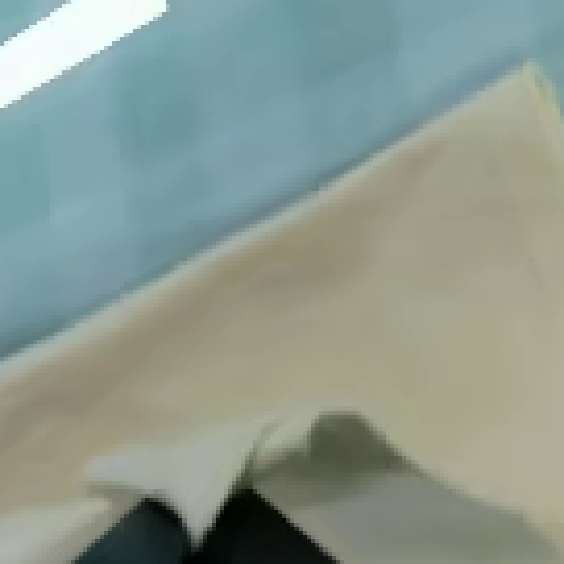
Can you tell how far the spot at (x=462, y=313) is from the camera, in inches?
10.9 inches
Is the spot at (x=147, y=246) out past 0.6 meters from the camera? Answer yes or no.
no
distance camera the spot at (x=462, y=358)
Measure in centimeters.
27.3 centimeters
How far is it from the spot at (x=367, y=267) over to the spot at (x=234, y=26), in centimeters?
10.5 centimeters
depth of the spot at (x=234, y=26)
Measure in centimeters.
33.7 centimeters
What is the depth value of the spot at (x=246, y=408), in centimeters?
30.8 centimeters
